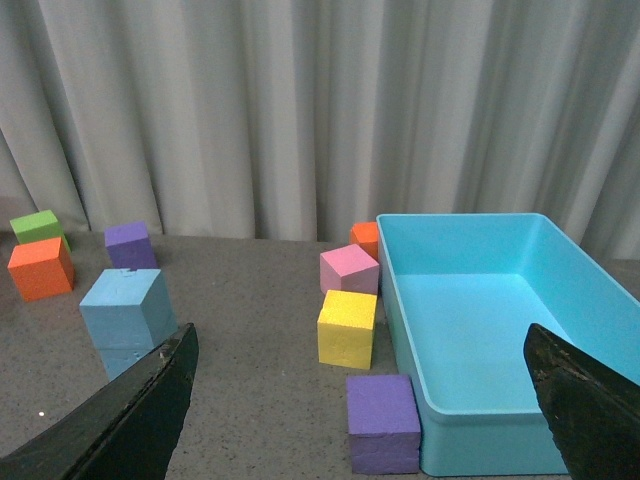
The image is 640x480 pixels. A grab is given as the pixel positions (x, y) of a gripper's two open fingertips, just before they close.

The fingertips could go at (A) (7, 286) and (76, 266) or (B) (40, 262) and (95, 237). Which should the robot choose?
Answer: A

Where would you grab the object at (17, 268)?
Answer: [[7, 279], [76, 266]]

